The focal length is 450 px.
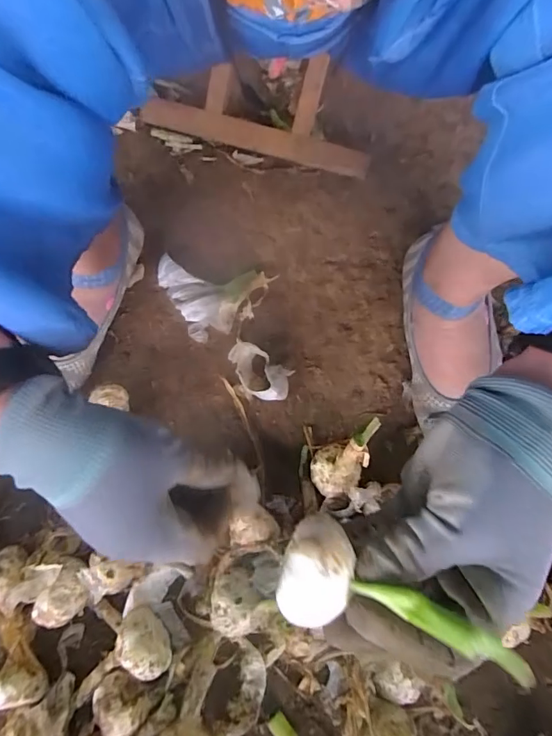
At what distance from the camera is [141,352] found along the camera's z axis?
48.5 cm

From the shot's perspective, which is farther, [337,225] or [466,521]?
[337,225]

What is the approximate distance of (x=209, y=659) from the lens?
0.372 m

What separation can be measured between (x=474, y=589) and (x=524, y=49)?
8.72 inches

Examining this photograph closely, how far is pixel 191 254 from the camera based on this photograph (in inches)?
20.27

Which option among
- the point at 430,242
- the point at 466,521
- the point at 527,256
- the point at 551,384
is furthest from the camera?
the point at 430,242

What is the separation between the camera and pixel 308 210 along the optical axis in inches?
21.10

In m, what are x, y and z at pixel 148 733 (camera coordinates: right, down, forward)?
(-0.100, 0.287, 0.351)

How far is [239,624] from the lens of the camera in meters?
0.364

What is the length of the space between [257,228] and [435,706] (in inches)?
20.01

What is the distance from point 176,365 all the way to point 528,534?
36.8 cm

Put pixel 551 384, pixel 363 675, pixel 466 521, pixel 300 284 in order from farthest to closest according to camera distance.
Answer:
pixel 300 284, pixel 363 675, pixel 551 384, pixel 466 521

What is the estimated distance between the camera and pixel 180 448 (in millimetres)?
254

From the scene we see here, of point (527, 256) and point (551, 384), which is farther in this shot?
point (527, 256)

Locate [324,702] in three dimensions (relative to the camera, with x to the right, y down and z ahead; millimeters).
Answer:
(41, 282, 378)

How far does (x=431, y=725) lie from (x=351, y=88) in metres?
0.704

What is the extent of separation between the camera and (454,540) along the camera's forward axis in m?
0.195

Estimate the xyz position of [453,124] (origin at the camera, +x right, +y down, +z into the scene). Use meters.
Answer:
(0.226, -0.310, 0.571)

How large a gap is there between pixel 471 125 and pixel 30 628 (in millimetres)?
723

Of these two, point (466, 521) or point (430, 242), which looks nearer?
point (466, 521)

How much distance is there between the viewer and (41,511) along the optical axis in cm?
43.1

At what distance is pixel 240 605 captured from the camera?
0.368 metres

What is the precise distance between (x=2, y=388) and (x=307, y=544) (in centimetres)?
16.1
